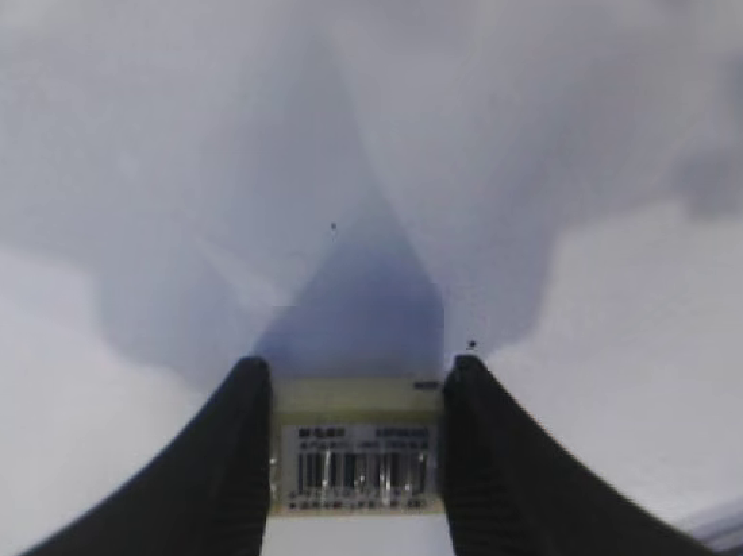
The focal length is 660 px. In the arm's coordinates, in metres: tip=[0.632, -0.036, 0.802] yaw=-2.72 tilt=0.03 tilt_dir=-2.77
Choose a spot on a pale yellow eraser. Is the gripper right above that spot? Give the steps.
Pale yellow eraser: at (354, 460)
Where the gripper would land: (354, 376)
Offset right in the picture ≈ -0.001 m
Offset up in the picture ≈ -0.009 m
Picture right, in the arm's axes = (cos(yaw), sin(yaw)) = (cos(-2.72), sin(-2.72)) = (-0.912, -0.409)
Picture up, in the arm's axes = (-sin(yaw), cos(yaw)) = (0.409, -0.912)
Move = offset right * picture right + offset up * picture up = -0.001 * (-0.912, -0.409) + (-0.009) * (0.409, -0.912) = (-0.003, 0.009) m
New position = tip + move = (0.632, -0.036) + (-0.003, 0.009) = (0.629, -0.027) m
Distance to move = sqrt((-0.003)^2 + 0.009^2) = 0.009 m
Lined up (within 0.02 m)? 0.009 < 0.02, so yes
